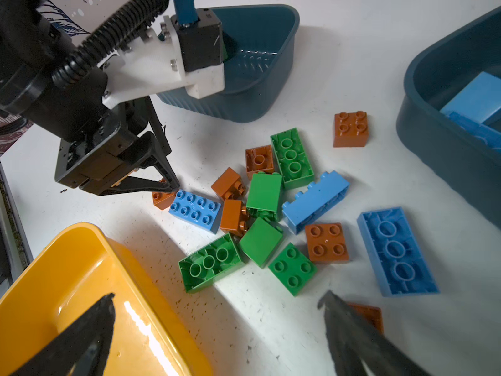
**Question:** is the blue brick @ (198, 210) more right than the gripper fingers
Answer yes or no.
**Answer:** no

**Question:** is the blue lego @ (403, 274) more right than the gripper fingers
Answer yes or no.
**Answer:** yes

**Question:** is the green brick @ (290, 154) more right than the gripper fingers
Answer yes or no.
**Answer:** yes

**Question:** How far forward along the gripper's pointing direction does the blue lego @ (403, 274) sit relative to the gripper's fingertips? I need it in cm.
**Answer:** In the gripper's forward direction, the gap from the tips to the blue lego @ (403, 274) measures 5.7 cm.

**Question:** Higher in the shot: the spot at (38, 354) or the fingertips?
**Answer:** The fingertips are higher in the shot.

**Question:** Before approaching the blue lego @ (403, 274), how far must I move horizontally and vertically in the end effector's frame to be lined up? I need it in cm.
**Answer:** The in-plane displacement from the gripper axis to the blue lego @ (403, 274) amounts to 14.9 cm to the right and 4.9 cm down.

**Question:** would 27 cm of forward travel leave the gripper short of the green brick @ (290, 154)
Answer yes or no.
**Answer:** no

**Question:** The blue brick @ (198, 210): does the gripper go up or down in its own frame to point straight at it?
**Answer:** To aim directly at the blue brick @ (198, 210), the end effector must shift, in its own frame, down.

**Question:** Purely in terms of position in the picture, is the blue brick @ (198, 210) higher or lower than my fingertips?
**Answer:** In the picture, the blue brick @ (198, 210) appears higher than the fingertips.

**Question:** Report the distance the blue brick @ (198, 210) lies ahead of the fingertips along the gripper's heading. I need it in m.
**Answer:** The approach depth from the fingertips to the blue brick @ (198, 210) is about 0.150 m.

